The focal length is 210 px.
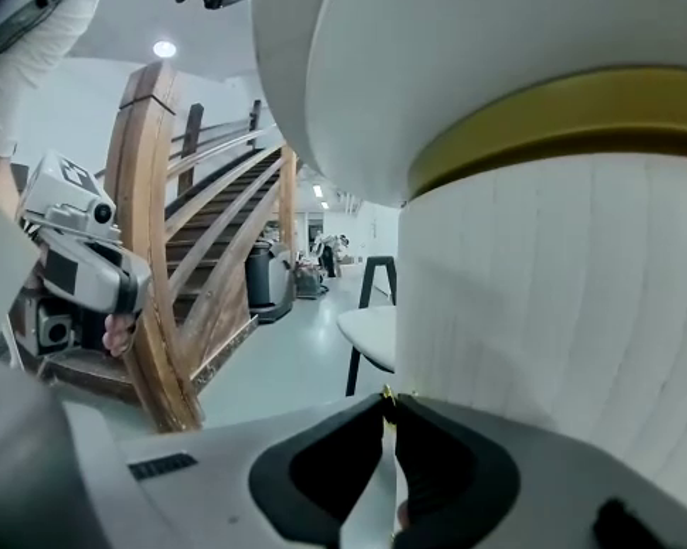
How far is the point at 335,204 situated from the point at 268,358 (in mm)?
3830

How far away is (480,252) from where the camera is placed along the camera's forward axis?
0.076m

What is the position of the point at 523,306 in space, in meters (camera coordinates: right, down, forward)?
(0.064, 0.011, 0.059)

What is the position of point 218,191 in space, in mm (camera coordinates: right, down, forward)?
(-670, -437, 1079)

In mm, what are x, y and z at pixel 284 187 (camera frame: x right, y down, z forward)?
(-726, -1028, 2512)

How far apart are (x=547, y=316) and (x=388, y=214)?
279.2 centimetres

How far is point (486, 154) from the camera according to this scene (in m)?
0.070

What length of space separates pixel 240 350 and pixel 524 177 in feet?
5.484

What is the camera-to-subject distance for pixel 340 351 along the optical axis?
1411 millimetres

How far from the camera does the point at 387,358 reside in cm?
44.9

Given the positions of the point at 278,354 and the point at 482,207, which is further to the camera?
the point at 278,354

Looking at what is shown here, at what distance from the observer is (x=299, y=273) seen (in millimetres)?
2708

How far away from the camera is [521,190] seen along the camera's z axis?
0.058m

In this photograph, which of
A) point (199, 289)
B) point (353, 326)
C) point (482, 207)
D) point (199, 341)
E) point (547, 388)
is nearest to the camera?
point (547, 388)

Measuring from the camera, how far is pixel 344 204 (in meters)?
4.557

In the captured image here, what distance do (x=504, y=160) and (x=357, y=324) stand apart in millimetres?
626

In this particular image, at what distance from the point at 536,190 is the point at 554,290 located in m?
0.036

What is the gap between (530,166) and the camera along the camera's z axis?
0.054m

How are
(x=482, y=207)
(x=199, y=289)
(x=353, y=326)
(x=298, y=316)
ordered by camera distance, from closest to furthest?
(x=482, y=207), (x=353, y=326), (x=199, y=289), (x=298, y=316)

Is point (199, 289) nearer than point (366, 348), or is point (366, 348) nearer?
point (366, 348)

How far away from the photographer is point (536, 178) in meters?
0.053

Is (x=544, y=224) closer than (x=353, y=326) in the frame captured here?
Yes

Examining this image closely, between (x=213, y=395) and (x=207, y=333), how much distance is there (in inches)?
13.37
